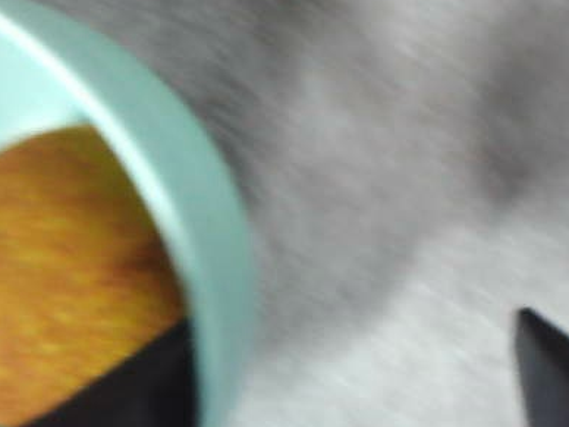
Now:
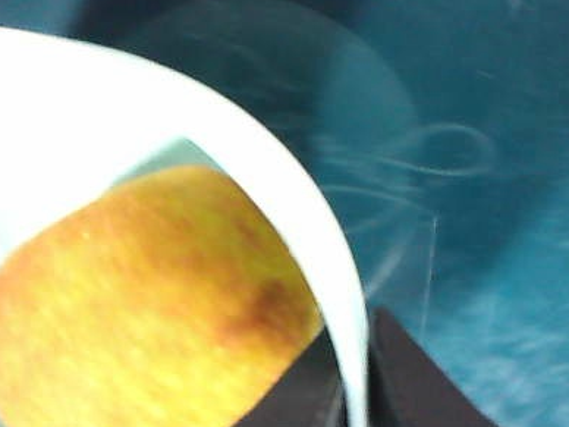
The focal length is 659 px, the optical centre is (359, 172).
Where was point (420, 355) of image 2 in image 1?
on the gripper
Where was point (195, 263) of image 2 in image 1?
moved
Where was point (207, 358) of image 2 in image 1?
moved
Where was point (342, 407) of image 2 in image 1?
on the gripper
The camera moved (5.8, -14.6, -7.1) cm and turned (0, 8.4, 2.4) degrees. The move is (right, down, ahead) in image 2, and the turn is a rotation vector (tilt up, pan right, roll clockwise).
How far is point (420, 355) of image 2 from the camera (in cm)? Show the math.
Same point in image 1: it moves with the camera, so can't triangulate
Estimated depth ~ 10.1 cm
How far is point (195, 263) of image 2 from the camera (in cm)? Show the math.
Same point in image 1: it moved, so can't triangulate
Estimated depth ~ 11.9 cm
